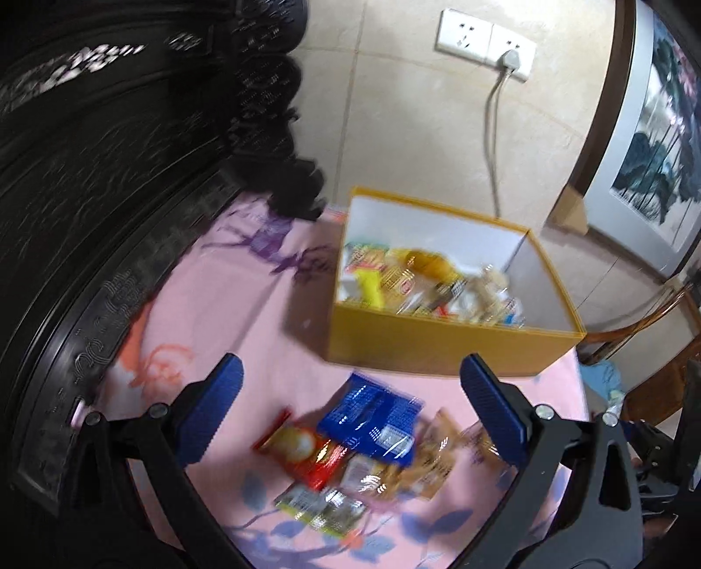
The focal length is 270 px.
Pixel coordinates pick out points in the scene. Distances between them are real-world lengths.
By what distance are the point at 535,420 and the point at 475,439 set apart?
0.27 m

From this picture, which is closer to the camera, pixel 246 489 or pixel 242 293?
pixel 246 489

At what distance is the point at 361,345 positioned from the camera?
0.903 feet

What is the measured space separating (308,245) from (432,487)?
0.41 meters

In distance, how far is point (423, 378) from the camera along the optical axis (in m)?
0.32

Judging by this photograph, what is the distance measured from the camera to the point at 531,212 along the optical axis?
47.9 cm

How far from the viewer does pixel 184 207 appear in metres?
0.34

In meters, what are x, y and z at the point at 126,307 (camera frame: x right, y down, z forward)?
(-0.265, 0.033, 0.238)

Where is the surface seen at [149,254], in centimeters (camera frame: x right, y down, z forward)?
(-26.3, -3.3, 28.1)

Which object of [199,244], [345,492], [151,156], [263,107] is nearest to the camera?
[345,492]

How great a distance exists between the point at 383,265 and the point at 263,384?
0.829ft

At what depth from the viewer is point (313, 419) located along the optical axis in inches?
10.49

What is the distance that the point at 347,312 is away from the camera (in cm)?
23.7

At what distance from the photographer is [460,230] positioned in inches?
16.53

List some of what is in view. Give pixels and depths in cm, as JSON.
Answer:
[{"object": "pink flowered tablecloth", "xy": [210, 306], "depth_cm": 34.4}, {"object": "yellow box", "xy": [438, 350], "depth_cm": 27.1}, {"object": "red packet", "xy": [306, 451], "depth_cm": 21.4}, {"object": "blue packet", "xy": [373, 420], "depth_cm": 22.2}]

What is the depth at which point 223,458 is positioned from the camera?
213mm

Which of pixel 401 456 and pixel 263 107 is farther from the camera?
pixel 263 107

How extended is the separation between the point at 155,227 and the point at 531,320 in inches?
23.00
